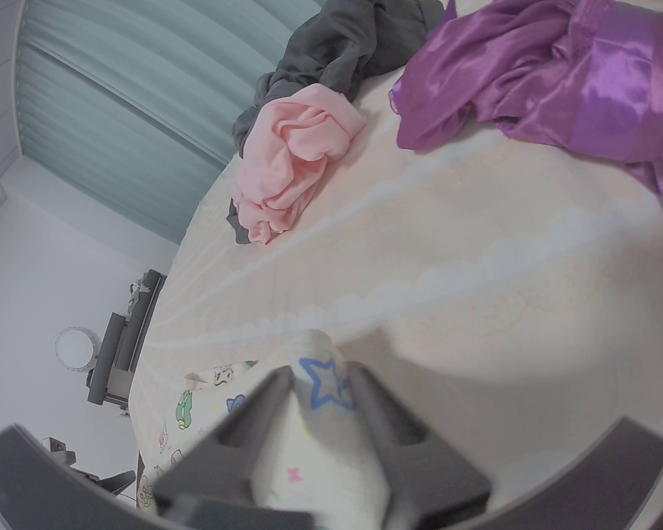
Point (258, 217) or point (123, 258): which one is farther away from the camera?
Point (123, 258).
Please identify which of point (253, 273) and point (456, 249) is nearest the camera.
Point (456, 249).
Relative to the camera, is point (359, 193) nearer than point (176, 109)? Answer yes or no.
Yes.
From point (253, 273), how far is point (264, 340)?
8.9 cm.
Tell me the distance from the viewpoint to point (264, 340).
17.0 cm.
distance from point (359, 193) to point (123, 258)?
298.3 cm.
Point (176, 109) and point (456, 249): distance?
182.1 cm.
